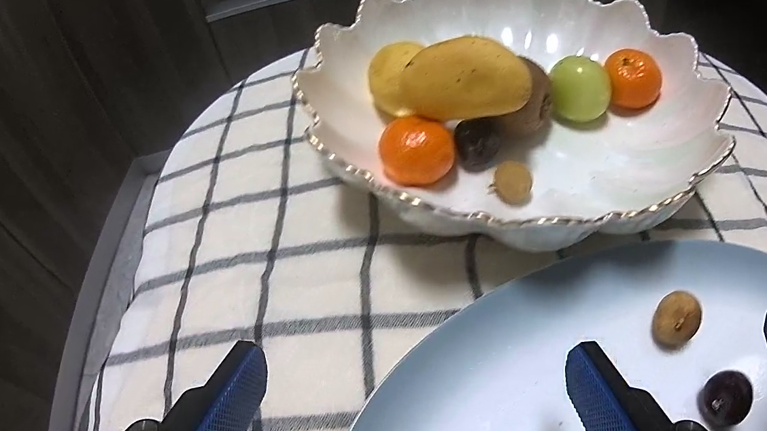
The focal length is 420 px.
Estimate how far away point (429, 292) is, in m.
0.227
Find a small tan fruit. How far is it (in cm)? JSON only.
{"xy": [513, 181], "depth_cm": 23.7}
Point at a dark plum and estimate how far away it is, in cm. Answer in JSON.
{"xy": [477, 142], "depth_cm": 25.1}
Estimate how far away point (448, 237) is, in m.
0.247
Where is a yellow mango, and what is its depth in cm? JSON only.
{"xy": [466, 79], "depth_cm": 22.1}
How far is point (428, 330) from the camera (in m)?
0.213
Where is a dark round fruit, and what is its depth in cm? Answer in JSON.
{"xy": [725, 398], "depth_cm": 14.5}
